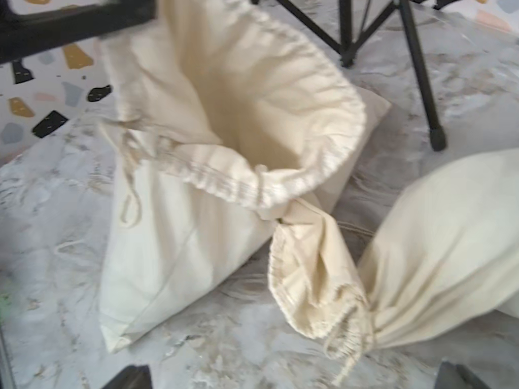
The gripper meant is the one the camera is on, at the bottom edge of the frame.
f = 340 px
Right now, the bag at (198, 175) is 115 millimetres from the gripper tips.
